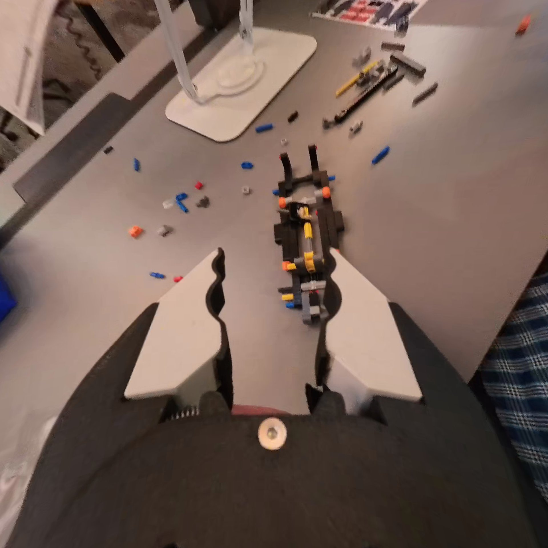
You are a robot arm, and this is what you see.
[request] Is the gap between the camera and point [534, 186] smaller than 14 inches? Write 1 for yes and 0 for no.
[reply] 1
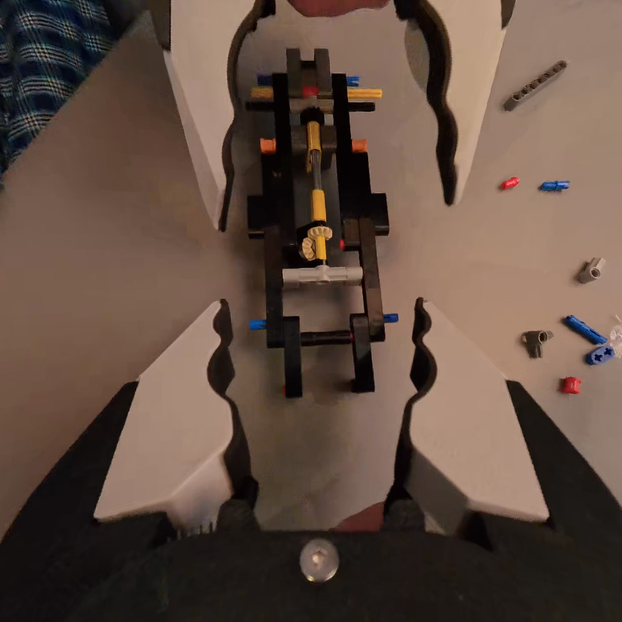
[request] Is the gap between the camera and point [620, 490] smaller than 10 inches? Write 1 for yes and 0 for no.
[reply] 1
